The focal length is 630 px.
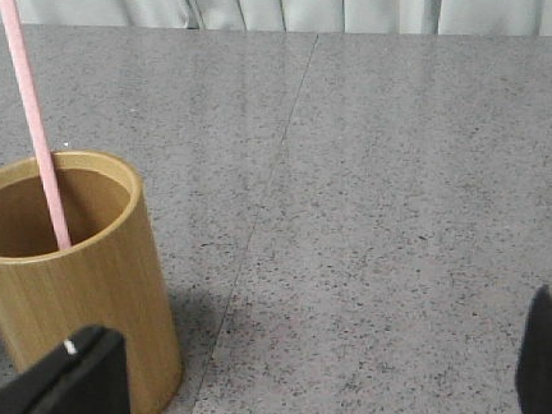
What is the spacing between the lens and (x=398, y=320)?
15.20 inches

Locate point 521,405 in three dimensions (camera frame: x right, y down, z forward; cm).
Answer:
(4.4, 3.6, 11.3)

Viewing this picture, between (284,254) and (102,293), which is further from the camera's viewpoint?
(284,254)

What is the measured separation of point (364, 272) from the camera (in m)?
0.420

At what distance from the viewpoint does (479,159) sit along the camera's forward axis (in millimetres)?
515

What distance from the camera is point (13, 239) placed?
0.320 m

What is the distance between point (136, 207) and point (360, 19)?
517mm

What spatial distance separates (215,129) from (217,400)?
0.949 ft

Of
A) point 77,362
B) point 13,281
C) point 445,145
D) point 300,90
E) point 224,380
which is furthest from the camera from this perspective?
point 300,90

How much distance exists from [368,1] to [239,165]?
11.82 inches

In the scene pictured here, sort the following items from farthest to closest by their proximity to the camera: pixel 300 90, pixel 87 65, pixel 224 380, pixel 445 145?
pixel 87 65 → pixel 300 90 → pixel 445 145 → pixel 224 380

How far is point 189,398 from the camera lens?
354 mm

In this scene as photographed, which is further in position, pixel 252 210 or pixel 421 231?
pixel 252 210

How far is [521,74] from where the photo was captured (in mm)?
626

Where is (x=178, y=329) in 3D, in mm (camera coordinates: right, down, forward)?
(-60, 75, 394)

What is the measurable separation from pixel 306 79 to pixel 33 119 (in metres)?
0.377

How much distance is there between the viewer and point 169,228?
0.472 m

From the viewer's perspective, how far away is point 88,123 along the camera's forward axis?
1.972 ft

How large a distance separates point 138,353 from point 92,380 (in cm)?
21.8

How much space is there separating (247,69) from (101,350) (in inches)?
23.24

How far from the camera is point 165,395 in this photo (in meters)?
0.345

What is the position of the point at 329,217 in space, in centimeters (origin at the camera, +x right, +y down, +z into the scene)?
(4.0, 0.8, 46.8)
